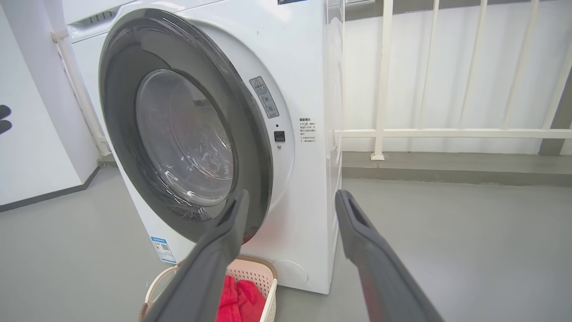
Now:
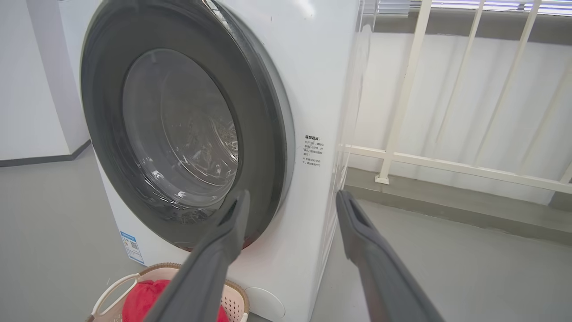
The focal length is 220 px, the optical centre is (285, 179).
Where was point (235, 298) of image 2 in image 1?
[263, 271]
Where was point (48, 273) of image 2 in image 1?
[91, 287]
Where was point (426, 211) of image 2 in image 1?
[423, 178]
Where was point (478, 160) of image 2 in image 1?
[463, 123]
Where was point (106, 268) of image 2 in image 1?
[142, 273]
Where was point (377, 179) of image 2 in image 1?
[372, 157]
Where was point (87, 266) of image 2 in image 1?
[125, 274]
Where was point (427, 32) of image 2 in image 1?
[395, 12]
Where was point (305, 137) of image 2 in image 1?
[300, 119]
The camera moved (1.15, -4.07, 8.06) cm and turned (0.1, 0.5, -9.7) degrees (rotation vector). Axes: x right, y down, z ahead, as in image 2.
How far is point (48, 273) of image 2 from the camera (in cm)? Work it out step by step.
Match in image 1: (91, 287)
Lens distortion: too large to triangulate
Estimated depth ≈ 66.4 cm
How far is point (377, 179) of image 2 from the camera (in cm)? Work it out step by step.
Match in image 1: (372, 157)
Lens distortion: small
Corrected for the turn = (372, 157) rotated by (-0.1, -0.5, 9.7) degrees = (372, 172)
Disparity in y = 172 - 179 = -7 px, too small to triangulate
Estimated depth ≈ 122.9 cm
